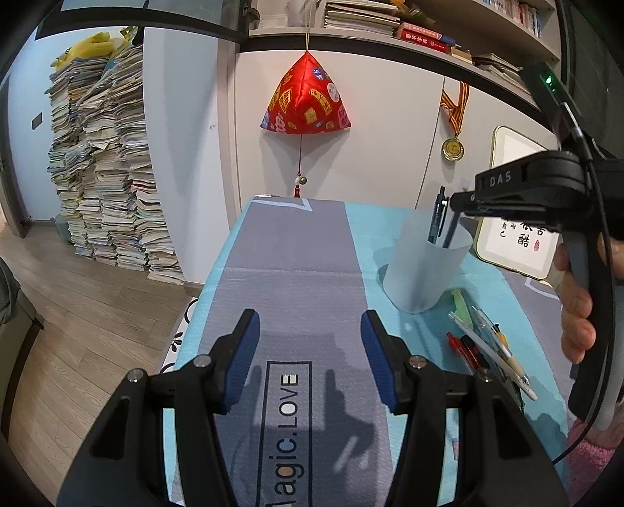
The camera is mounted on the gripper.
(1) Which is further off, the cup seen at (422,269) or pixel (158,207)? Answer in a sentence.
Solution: I think pixel (158,207).
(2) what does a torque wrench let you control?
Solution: how tightly a bolt or nut is turned
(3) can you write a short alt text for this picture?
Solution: a gripper's-eye view of a cloth-covered table in a home, with a red hanging ornament and tall stacks of paper behind it.
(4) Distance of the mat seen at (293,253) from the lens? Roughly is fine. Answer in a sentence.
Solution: It's roughly 0.31 meters from the lens.
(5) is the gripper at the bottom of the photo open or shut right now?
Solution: it's open, with a wide gap between its two fingers.
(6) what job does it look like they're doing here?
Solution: it looks like pens are being picked up off the table and put into a cup.
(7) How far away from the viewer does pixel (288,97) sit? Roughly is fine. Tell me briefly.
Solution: About 0.37 meters from the camera.
